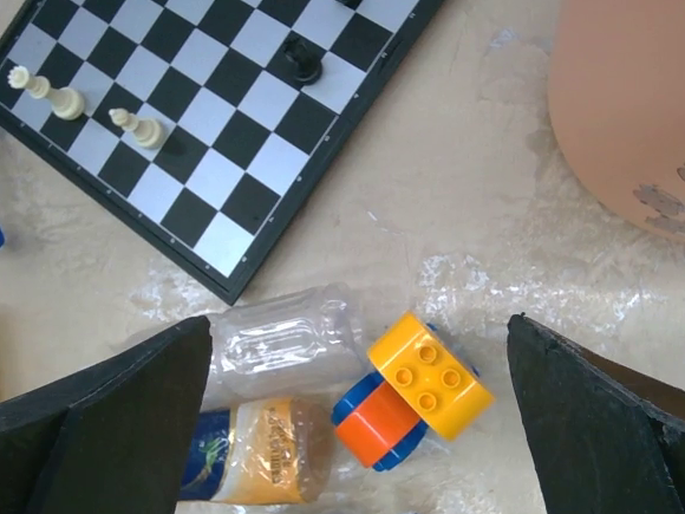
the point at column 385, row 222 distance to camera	37.6 cm
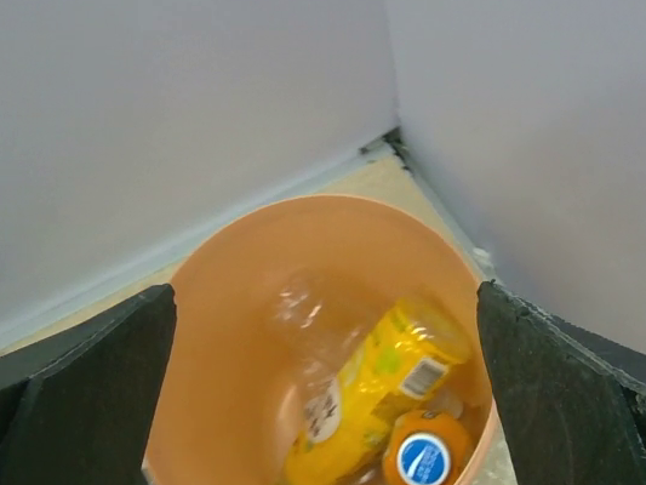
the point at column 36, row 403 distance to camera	7.3 cm
